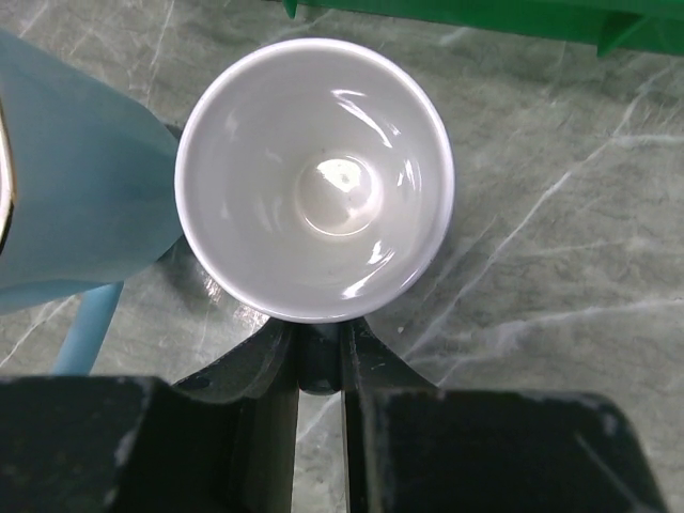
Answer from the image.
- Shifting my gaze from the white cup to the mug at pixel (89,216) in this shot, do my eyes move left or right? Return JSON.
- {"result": "left"}
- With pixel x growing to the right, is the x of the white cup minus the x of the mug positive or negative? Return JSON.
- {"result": "positive"}
